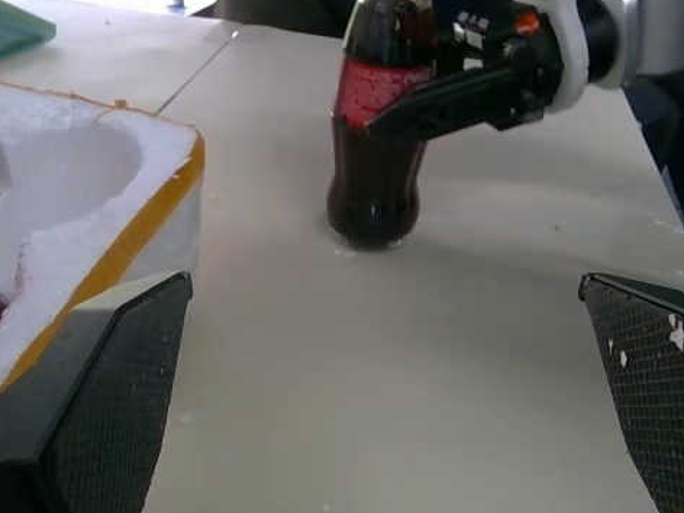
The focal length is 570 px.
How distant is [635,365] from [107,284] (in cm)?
14.9

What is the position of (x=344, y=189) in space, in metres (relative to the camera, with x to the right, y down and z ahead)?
(0.001, -0.037, 0.319)

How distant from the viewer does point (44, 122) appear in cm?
23.2

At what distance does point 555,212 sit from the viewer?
38.7 centimetres

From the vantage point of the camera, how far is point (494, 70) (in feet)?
0.883

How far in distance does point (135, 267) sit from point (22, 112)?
0.091 meters

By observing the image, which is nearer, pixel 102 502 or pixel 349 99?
pixel 102 502

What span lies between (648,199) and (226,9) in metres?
0.570

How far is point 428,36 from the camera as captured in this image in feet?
0.901

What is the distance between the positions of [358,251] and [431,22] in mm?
130

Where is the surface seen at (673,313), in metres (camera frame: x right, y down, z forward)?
(0.044, 0.008, 0.076)

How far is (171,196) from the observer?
0.210 meters

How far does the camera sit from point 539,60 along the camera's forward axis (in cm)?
26.5

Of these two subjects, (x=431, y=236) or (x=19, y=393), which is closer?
(x=19, y=393)

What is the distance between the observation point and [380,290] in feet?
1.025

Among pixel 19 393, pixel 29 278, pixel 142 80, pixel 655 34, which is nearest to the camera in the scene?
pixel 19 393

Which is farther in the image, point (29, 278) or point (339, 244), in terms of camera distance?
point (339, 244)

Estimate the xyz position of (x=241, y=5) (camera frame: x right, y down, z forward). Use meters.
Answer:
(-0.128, -0.320, 0.718)

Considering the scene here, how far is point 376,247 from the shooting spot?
338 millimetres

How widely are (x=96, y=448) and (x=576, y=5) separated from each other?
0.277 m

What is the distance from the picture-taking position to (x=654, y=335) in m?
0.080

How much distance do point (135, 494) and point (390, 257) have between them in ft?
0.878

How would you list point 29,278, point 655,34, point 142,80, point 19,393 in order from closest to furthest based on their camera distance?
1. point 19,393
2. point 29,278
3. point 655,34
4. point 142,80
